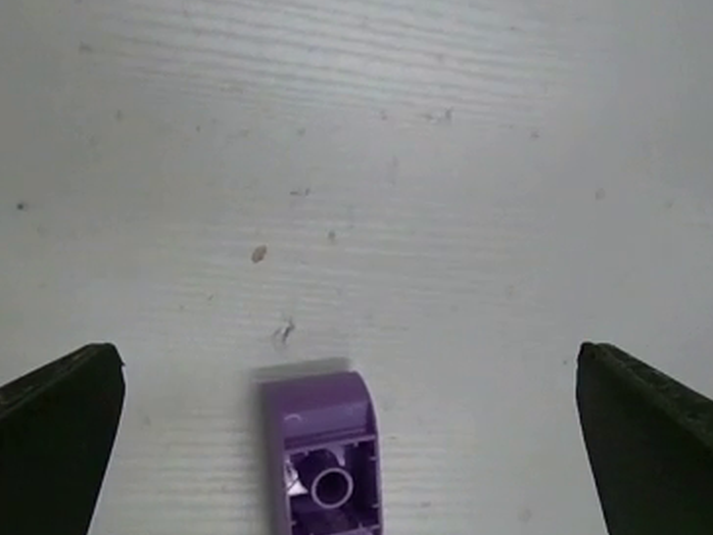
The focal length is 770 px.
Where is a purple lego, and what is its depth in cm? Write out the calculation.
Position in the image: (318, 418)
Endpoints: (271, 476), (378, 465)
Apparent size = sqrt((378 - 271)**2 + (476 - 465)**2) = 108 px
Physical size ~ 3.4 cm
Distance = focal length * physical size / apparent size = 770 * 3.4 / 108 = 24.2 cm
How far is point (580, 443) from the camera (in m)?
0.296
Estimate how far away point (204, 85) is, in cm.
23.2
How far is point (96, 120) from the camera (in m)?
0.223
